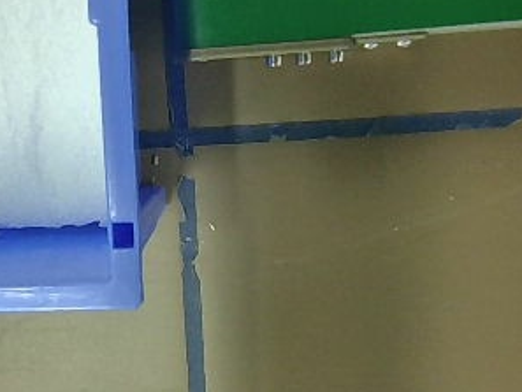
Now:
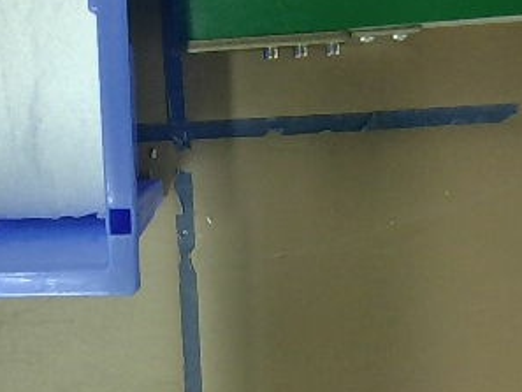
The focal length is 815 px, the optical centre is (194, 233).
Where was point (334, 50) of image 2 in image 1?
[338, 56]
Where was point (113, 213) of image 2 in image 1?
[115, 227]
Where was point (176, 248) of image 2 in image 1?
[179, 256]
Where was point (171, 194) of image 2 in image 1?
[174, 201]
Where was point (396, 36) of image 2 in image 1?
[400, 42]
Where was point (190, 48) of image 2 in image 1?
[192, 56]
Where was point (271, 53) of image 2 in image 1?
[274, 61]
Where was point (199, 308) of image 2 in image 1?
[203, 315]
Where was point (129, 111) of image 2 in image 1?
[131, 124]
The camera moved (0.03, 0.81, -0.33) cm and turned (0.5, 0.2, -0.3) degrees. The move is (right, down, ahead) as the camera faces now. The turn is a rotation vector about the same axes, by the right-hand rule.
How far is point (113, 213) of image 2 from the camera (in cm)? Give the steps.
Match in image 1: (115, 227)
Lens distortion: small
Without the rotation = (115, 227) rotated by (-0.5, -0.2, 0.3) degrees = (112, 234)
Disparity in y = 234 - 213 = 21 px
Pixels from centre = 234 - 233 = 1 px
Depth = (focal length * move down - pixels from centre * move ahead) / disparity = (815 * 0.81 - 1 * (-0.33)) / 21 = (660.15 - (-0.33)) / 21 = 660.48 / 21 = 31.5 cm
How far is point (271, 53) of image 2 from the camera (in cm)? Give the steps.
Match in image 1: (274, 61)
Lens distortion: small
Without the rotation = (274, 61) rotated by (-0.5, -0.2, 0.3) degrees = (272, 69)
Disparity in y = 69 - 53 = 16 px
Pixels from centre = 69 - 233 = -164 px
Depth = (focal length * move down - pixels from centre * move ahead) / disparity = (815 * 0.81 - (-164) * (-0.33)) / 16 = (660.15 - 54.12) / 16 = 606.03 / 16 = 37.9 cm
